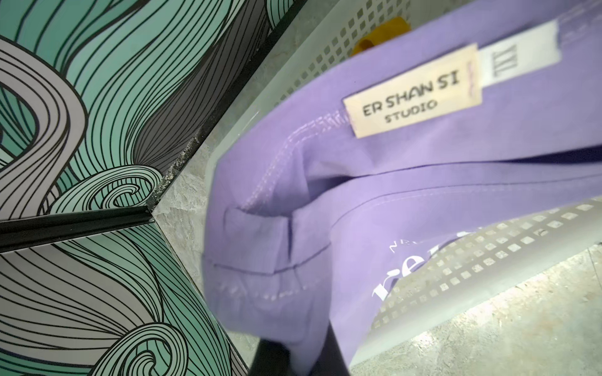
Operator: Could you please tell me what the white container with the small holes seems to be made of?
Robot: White plastic
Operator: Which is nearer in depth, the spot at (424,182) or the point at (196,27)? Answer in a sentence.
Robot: Between the spot at (424,182) and the point at (196,27), the lens is nearest to the spot at (424,182).
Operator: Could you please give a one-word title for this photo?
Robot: Laundry
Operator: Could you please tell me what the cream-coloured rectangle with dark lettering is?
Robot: It is a brand label sewn onto a piece of fabric.
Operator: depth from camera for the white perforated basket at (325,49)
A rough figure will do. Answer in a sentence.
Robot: The white perforated basket at (325,49) sits 220 millimetres from the camera.
